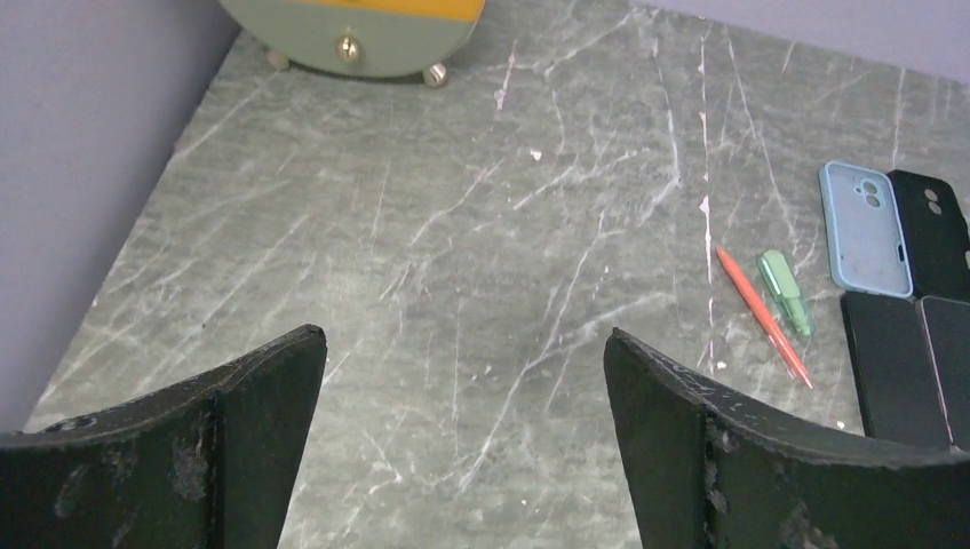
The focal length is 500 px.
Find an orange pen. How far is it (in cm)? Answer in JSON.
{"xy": [732, 269], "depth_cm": 45.9}
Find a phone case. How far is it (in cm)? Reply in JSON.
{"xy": [928, 205], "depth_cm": 52.5}
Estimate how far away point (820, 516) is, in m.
0.055
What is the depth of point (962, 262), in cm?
50.3
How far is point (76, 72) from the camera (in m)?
0.344
